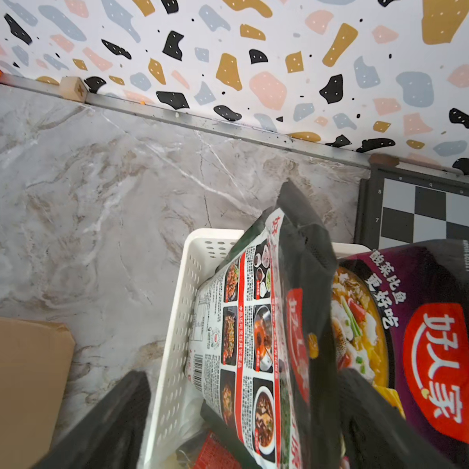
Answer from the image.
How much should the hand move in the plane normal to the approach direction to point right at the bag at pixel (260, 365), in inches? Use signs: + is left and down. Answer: -0.4, 2.1
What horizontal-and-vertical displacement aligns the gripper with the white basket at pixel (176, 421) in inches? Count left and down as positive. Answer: 2.9, 8.3
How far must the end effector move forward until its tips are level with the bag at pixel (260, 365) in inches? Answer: 1.9
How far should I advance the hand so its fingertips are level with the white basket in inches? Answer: 4.3
